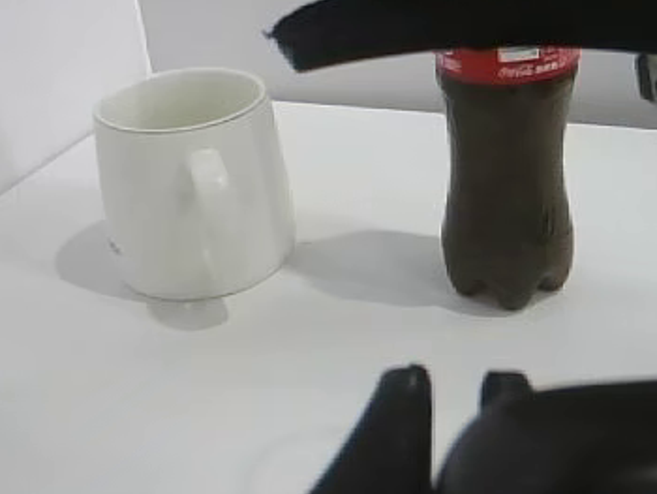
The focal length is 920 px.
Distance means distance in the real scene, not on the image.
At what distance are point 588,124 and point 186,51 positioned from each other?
1.012 feet

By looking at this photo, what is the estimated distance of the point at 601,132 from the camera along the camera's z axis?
588 millimetres

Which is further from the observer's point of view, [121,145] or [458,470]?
[121,145]

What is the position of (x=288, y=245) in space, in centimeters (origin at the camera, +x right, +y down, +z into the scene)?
(-2.1, -0.1, 48.2)

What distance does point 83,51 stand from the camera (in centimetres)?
64.9

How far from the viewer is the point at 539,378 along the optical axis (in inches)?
15.07

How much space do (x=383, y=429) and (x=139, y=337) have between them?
1.151 ft

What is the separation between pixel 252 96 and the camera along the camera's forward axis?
1.560 ft

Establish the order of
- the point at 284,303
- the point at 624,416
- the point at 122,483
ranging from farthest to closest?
the point at 284,303 > the point at 122,483 > the point at 624,416

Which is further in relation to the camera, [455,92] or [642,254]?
[642,254]

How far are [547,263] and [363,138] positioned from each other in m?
0.22

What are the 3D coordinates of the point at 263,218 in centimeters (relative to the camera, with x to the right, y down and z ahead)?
(-3.1, -1.4, 45.8)

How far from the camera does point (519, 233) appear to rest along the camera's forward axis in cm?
40.9

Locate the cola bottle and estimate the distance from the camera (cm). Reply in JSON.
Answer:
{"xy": [505, 171], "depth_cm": 39.7}

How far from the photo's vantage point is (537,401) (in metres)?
0.08

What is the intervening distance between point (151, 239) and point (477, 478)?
38.3cm

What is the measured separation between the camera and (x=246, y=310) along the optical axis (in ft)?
1.47

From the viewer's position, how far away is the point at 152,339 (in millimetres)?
437
